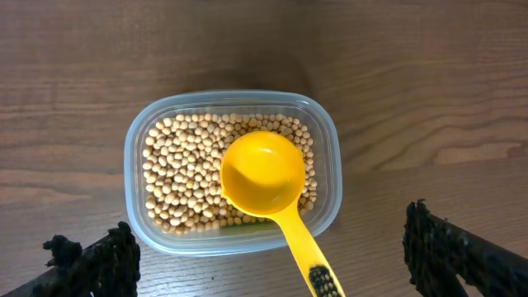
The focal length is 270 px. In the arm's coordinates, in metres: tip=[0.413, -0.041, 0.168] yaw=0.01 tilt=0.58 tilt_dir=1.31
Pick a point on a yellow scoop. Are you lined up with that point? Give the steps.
Yellow scoop: at (262, 163)
Going straight down, the gripper lands at: (234, 208)
Offset right in the picture ≈ 0.020 m
Offset up in the picture ≈ 0.037 m
Picture right, in the arm's axes = (cos(yaw), sin(yaw)) = (cos(0.01), sin(0.01)) = (1.000, 0.010)
Picture up, in the arm's axes = (-sin(yaw), cos(yaw)) = (-0.010, 1.000)
Move = offset right · picture right + offset up · picture up = 0.020 · (1.000, 0.010) + 0.037 · (-0.010, 1.000) = (0.020, 0.037) m
New position = tip + move = (0.413, -0.041) + (0.020, 0.037) = (0.433, -0.004) m
Length of the move = √(0.020² + 0.037²) = 0.042 m
Lined up (within 0.02 m)? 0.042 ≥ 0.02, so no
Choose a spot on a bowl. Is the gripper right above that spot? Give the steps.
Bowl: at (244, 238)
Going straight down, the gripper lands at: (234, 208)
Offset right in the picture ≈ 0.007 m
Offset up in the picture ≈ -0.020 m
Picture right, in the arm's axes = (cos(yaw), sin(yaw)) = (cos(0.01), sin(0.01)) = (1.000, 0.010)
Picture up, in the arm's axes = (-sin(yaw), cos(yaw)) = (-0.010, 1.000)
Move = offset right · picture right + offset up · picture up = 0.007 · (1.000, 0.010) + (-0.020) · (-0.010, 1.000) = (0.007, -0.020) m
New position = tip + move = (0.413, -0.041) + (0.007, -0.020) = (0.420, -0.061) m
Length of the move = √(0.007² + (-0.020)²) = 0.021 m
Lined up (within 0.02 m)? 0.021 ≥ 0.02, so no
